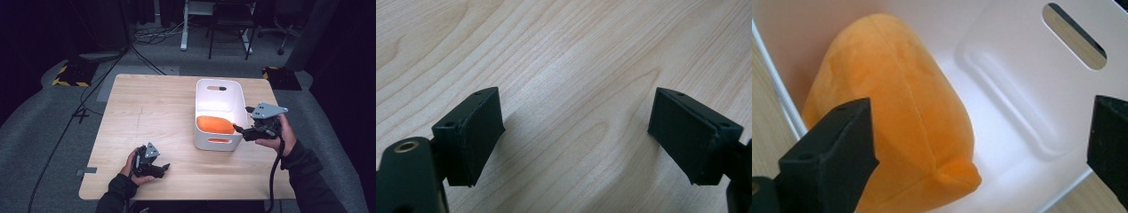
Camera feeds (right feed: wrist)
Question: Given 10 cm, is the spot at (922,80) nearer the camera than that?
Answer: No

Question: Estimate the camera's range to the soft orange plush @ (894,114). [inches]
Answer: I'd say 6.4 in.

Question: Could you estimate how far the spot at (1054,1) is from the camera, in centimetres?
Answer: It's roughly 28.3 cm from the lens.

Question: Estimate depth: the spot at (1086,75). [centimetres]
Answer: I'd say 28.4 cm.

